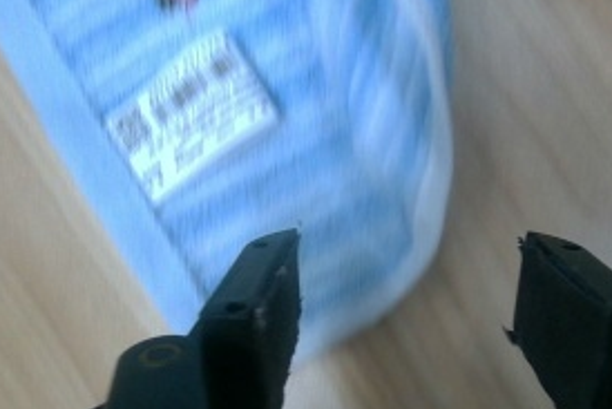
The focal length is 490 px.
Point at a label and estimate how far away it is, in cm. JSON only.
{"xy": [193, 112], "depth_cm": 13.1}
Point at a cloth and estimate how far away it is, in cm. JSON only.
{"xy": [380, 282], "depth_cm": 13.2}
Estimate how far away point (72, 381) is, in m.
0.134
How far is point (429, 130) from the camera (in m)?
0.128
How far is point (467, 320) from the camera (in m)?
0.132
